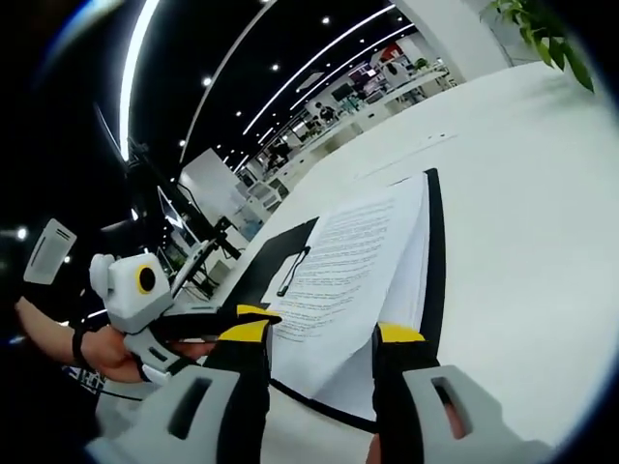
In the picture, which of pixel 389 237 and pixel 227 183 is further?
pixel 227 183

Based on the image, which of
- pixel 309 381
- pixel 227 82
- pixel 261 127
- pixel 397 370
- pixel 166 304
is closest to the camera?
pixel 397 370

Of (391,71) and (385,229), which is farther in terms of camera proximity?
(391,71)

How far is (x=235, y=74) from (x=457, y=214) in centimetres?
440.1

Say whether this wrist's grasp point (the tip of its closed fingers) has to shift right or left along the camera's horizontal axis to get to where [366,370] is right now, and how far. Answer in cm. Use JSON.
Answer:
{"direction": "right", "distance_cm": 3.0}

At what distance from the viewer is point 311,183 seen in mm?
793

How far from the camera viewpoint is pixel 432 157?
11.42 inches

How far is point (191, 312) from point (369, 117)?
238.5cm

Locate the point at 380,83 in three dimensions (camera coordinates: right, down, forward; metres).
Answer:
(1.454, -3.496, 3.537)

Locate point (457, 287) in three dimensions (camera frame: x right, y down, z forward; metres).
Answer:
(0.107, 0.039, 0.126)

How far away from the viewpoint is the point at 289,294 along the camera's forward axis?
269 millimetres

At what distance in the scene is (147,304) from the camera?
0.448 feet

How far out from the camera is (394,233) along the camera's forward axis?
21.4 centimetres

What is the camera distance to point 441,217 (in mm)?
187

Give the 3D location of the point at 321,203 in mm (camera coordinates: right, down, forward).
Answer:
(12, -83, 505)

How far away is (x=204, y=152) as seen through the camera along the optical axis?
14.389 feet

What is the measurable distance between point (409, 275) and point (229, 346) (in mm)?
144

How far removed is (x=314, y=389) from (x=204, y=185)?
5.026 m

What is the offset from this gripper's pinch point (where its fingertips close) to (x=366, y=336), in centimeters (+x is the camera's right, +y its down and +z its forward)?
(3.4, 1.5, 1.6)

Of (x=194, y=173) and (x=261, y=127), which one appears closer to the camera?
(x=194, y=173)

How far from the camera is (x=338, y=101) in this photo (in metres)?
4.678

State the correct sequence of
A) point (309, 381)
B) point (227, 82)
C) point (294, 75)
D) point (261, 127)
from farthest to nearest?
1. point (261, 127)
2. point (294, 75)
3. point (227, 82)
4. point (309, 381)

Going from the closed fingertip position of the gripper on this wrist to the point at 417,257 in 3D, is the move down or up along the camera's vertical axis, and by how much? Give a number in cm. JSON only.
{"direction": "up", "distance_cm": 4.3}

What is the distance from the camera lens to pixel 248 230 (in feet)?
13.701

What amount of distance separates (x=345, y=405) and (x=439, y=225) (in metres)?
0.183

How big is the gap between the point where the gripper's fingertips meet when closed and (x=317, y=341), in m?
0.056

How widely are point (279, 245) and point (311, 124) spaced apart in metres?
5.705
